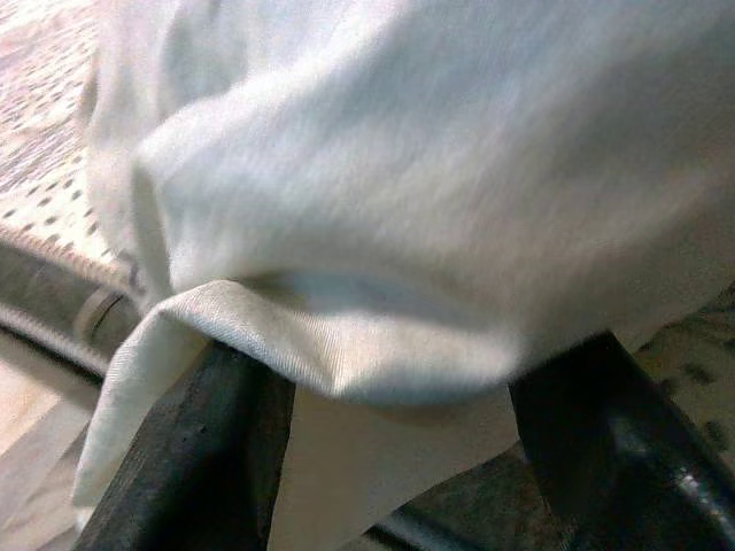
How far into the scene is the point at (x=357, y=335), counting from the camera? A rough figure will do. approximately 7 cm
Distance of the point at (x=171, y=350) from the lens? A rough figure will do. approximately 7 cm
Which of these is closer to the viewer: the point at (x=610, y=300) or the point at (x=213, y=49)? the point at (x=610, y=300)
